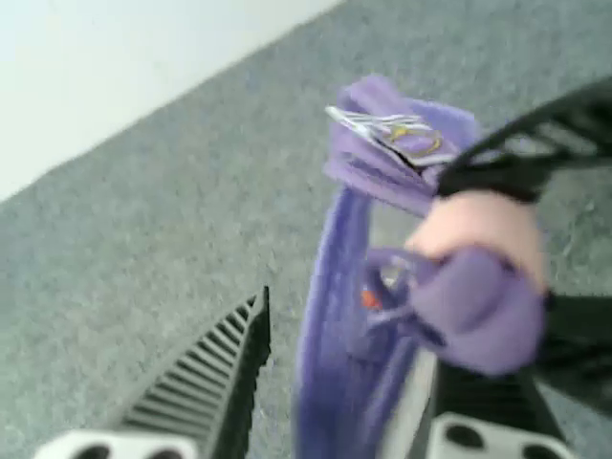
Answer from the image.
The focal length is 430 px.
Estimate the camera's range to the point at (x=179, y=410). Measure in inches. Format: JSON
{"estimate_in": 3.2}
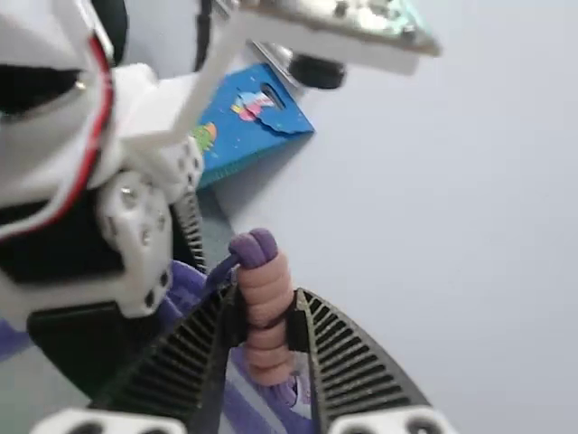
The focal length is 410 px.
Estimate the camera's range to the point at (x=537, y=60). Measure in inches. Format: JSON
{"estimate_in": 18.9}
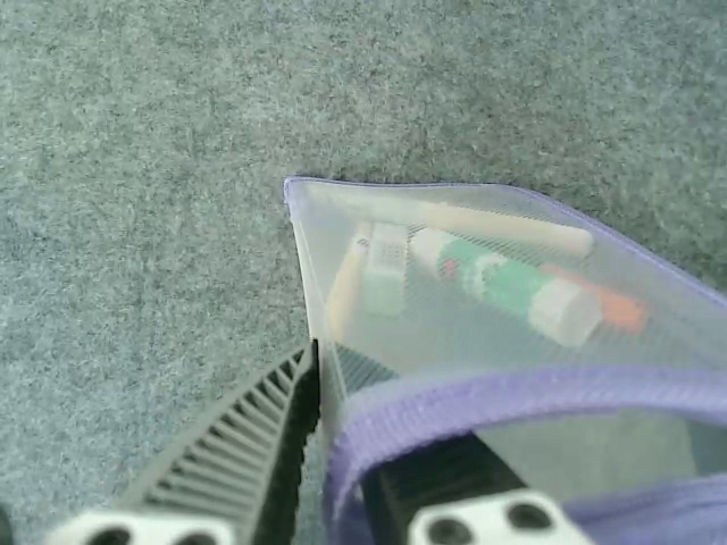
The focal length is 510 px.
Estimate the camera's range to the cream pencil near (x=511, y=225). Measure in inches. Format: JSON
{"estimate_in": 9.9}
